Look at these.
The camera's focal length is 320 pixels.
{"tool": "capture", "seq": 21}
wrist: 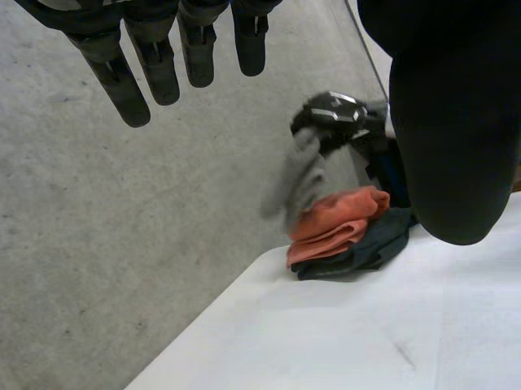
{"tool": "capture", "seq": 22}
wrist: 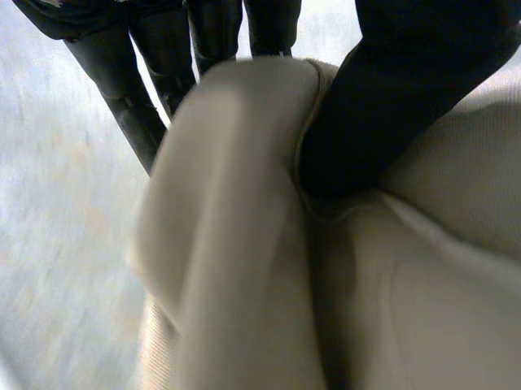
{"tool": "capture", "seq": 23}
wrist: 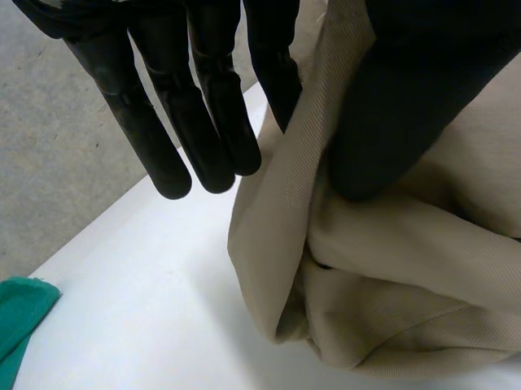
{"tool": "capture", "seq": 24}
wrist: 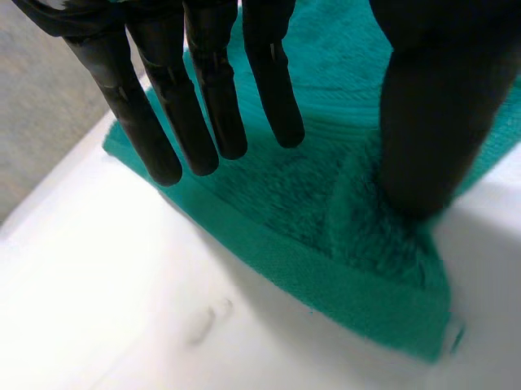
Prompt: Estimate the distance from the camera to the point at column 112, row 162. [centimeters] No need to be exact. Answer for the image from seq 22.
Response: 60

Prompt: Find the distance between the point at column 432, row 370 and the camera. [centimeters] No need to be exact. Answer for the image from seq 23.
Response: 13

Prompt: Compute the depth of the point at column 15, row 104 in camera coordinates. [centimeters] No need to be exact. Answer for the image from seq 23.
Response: 51

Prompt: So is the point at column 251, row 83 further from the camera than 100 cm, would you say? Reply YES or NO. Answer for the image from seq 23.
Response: NO.

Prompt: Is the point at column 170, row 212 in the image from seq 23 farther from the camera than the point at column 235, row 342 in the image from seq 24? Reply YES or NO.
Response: YES.

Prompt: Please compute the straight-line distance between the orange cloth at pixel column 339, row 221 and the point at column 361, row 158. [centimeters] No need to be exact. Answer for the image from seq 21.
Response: 133

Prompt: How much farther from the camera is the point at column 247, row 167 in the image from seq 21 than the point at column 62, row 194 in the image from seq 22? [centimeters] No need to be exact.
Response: 48

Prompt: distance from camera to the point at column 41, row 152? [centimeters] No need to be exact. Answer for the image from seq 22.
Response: 59

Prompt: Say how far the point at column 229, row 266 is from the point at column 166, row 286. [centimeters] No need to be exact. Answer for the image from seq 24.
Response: 4

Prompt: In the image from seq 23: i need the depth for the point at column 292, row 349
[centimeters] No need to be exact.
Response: 17

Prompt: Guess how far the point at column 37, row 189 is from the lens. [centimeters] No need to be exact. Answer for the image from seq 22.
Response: 57

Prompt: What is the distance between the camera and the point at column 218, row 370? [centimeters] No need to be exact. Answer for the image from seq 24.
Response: 12

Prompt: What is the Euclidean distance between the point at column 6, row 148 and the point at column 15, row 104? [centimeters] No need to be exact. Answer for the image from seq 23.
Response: 7

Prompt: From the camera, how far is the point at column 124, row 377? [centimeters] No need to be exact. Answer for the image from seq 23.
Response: 22

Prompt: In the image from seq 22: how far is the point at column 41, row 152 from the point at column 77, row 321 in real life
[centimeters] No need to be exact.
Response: 32

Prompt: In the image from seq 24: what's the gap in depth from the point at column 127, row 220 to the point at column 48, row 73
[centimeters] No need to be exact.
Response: 30

